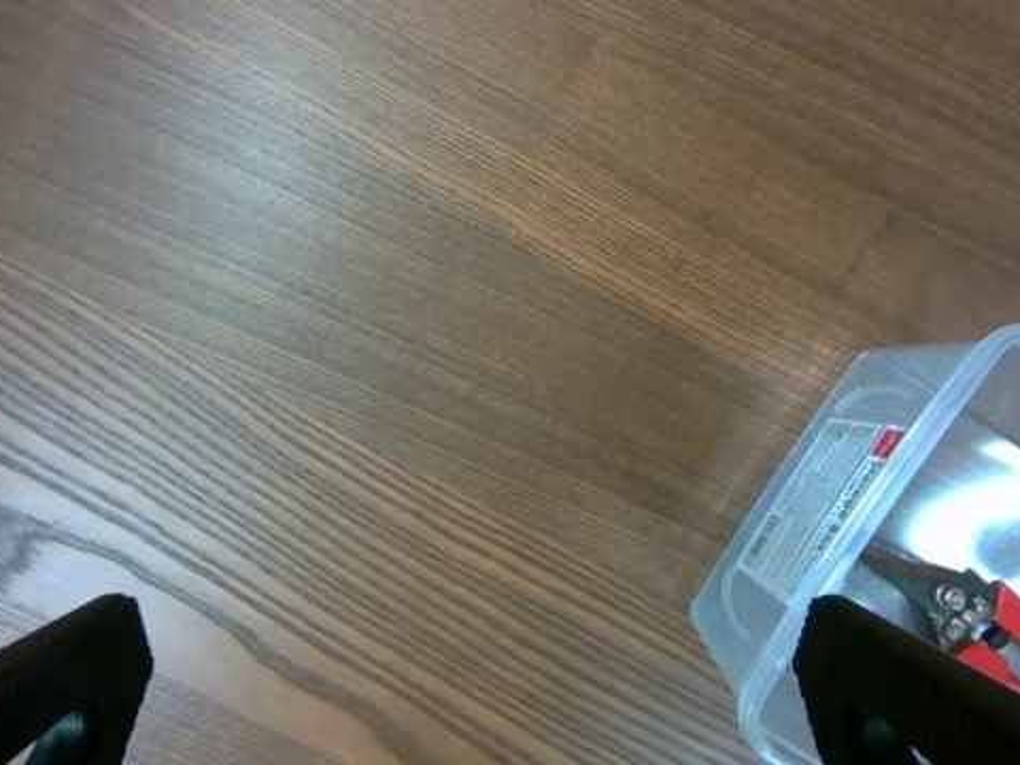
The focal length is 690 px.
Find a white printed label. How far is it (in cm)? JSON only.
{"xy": [844, 460], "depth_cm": 27.9}
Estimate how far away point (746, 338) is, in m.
0.34
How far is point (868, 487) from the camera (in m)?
0.25
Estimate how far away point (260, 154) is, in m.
0.33
